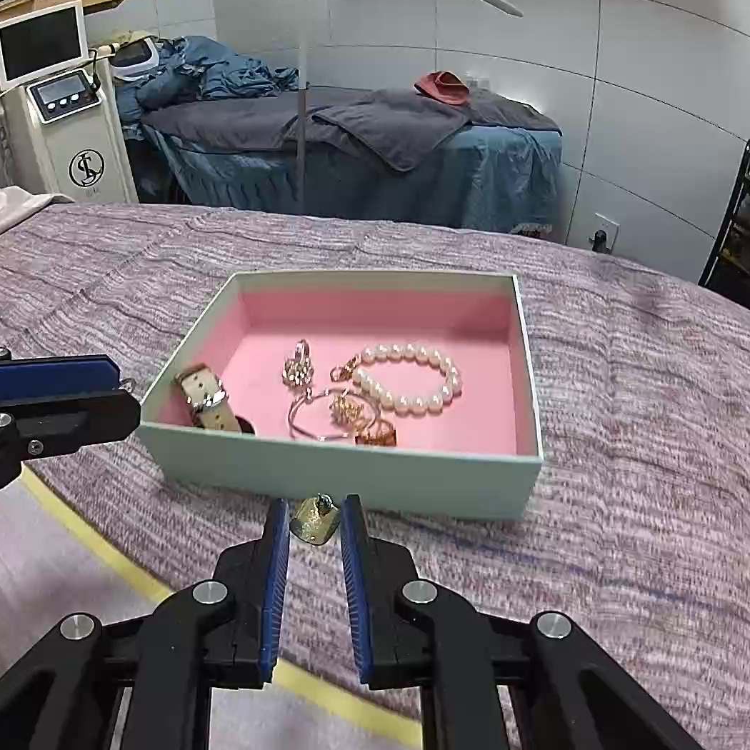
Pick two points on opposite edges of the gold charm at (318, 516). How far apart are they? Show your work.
Real size ~ 1.5 cm
Opposite edges: (303, 540), (330, 498)
Size in the image = sqrt((330 - 303)**2 + (540 - 498)**2) = 50 px
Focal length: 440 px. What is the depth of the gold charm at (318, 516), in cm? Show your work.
Depth = focal length * real size / size in the image = 440 * 1.5 / 50 = 13.2 cm
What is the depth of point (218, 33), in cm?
196.8
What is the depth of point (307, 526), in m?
0.125
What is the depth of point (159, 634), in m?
0.064
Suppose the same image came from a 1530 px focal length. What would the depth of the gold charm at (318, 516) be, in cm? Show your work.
Depth = focal length * real size / size in the image = 1530 * 1.5 / 50 = 45.9 cm
